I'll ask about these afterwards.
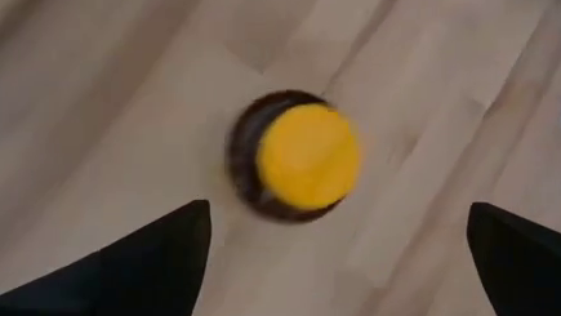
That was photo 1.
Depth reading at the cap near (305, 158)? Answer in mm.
183 mm
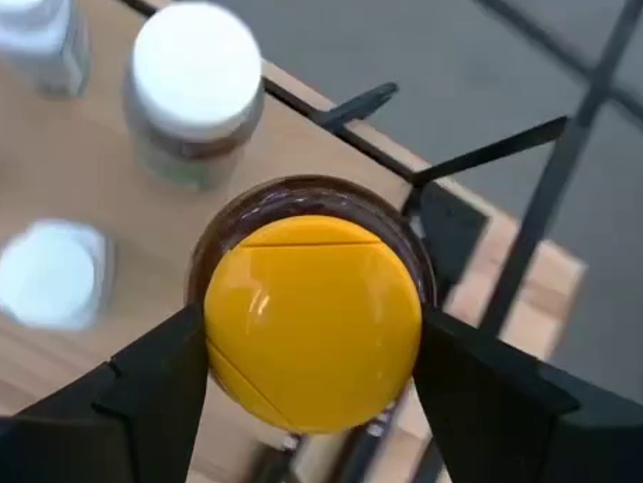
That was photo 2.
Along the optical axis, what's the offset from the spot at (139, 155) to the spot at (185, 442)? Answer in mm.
-187 mm
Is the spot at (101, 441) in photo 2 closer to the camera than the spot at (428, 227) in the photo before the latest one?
yep
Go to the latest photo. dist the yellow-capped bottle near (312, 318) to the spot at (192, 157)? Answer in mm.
136 mm
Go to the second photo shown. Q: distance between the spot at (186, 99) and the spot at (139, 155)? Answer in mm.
117 mm
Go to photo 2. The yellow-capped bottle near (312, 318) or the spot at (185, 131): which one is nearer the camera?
the yellow-capped bottle near (312, 318)
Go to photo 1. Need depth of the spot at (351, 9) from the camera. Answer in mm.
335 mm
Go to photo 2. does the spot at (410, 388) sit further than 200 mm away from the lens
yep
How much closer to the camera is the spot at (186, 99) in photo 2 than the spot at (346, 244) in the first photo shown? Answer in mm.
165 mm
